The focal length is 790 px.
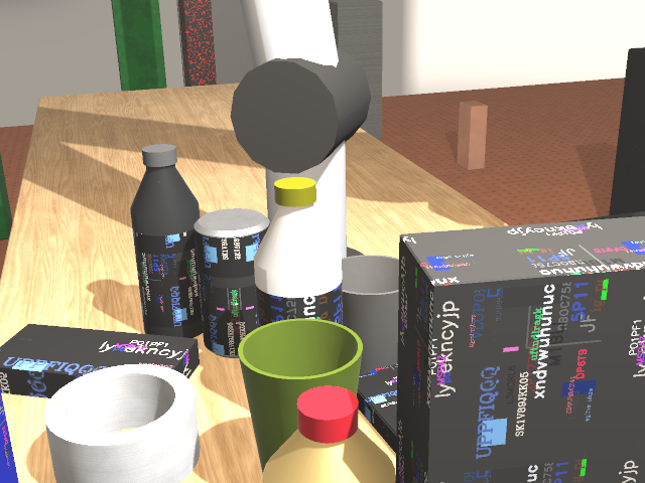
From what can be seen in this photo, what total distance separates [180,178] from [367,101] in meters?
0.201

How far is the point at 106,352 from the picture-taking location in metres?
0.665

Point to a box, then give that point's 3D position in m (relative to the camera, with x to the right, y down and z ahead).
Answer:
(83,353), at (-0.202, 0.095, 0.665)

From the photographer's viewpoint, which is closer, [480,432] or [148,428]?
[480,432]

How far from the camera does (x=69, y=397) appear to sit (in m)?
0.560

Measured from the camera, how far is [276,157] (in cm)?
71.7

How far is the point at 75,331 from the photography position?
702 mm

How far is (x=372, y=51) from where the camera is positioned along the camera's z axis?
82.63 inches

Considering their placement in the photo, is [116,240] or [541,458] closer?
[541,458]

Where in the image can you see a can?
(228,276)

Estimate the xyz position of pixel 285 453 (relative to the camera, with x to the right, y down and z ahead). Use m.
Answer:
(-0.018, 0.105, 0.391)

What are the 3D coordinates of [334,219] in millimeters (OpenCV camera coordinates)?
(11, -21, 762)

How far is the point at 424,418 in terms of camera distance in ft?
1.161

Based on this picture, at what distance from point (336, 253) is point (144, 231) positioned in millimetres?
211

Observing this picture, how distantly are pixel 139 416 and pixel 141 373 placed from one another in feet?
0.124

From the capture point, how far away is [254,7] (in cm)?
69.4

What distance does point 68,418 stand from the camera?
0.555 m

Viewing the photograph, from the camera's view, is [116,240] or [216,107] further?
[216,107]

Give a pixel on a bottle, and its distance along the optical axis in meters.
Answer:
[166,247], 0.701 meters

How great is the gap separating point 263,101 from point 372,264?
175mm
